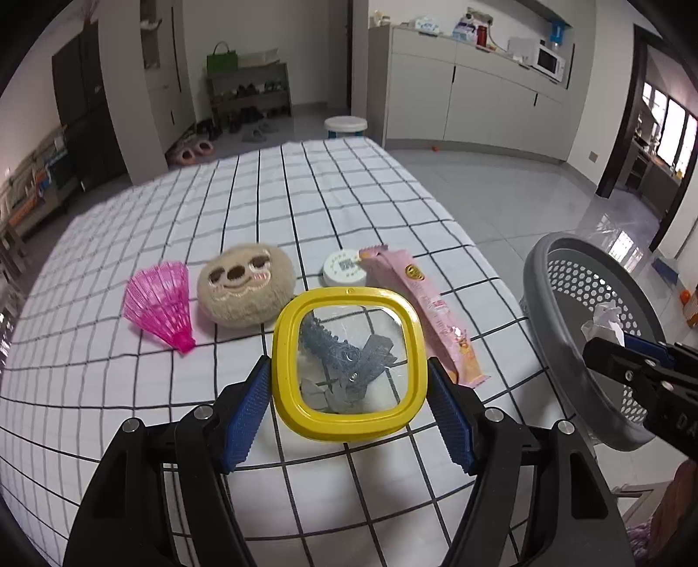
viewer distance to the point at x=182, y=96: 1589 millimeters
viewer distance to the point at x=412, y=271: 185 millimeters
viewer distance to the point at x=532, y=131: 1500 millimeters
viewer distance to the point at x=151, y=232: 270 millimeters
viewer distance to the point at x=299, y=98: 2261 millimeters
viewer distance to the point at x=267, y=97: 2077 millimeters
